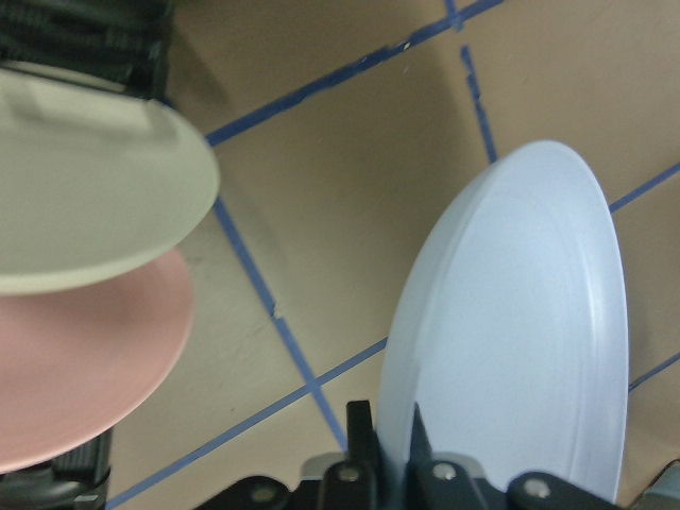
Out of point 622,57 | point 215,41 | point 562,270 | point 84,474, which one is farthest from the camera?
point 622,57

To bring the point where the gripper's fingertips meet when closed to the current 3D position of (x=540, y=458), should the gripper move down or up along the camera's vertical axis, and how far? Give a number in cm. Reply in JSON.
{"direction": "down", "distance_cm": 3.7}

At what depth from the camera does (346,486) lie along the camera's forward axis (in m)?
0.109

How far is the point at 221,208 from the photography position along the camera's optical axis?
396 mm

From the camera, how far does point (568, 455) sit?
235 mm

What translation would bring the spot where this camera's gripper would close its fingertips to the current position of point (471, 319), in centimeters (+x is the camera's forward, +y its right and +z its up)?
(3.0, 3.7, 3.3)

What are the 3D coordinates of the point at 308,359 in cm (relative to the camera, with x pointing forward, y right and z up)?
(46.1, -3.2, -9.6)

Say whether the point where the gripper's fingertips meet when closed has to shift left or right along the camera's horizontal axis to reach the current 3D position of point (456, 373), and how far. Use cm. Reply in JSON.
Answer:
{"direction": "right", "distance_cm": 3.1}

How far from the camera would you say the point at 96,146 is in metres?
0.315

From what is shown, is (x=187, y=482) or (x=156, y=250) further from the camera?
(x=187, y=482)

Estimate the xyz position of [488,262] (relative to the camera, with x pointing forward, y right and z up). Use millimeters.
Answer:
(195, 57, -2)

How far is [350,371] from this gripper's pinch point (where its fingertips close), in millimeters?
323

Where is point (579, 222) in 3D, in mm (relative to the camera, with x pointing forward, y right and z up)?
(235, 113, 16)

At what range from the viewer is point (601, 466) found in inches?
9.09

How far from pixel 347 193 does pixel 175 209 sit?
180mm

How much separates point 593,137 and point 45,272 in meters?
0.486

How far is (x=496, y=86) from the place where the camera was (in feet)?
1.446

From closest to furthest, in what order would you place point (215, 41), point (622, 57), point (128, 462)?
point (215, 41)
point (128, 462)
point (622, 57)

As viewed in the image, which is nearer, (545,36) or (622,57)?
(545,36)

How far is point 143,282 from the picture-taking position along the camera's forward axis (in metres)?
0.329

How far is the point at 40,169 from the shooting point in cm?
28.2

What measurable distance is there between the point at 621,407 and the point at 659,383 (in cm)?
48.9

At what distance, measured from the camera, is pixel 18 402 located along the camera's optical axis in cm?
25.9

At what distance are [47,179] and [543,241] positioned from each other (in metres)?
0.266

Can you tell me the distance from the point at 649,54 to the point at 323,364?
0.440 meters

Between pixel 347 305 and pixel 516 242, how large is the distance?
0.264 meters
